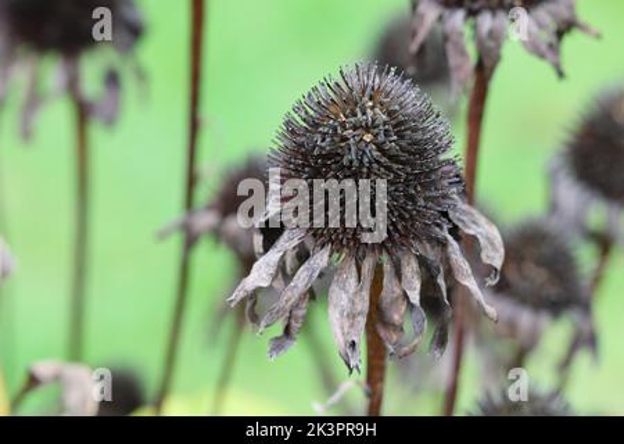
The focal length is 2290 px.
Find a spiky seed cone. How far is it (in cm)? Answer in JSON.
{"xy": [412, 211], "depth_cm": 36.0}
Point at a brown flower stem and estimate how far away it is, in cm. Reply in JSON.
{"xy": [469, 193], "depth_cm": 39.5}
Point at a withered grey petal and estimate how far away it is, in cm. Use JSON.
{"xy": [351, 307], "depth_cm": 35.4}
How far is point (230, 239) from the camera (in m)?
0.46
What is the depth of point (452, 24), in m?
0.41
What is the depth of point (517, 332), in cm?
47.2
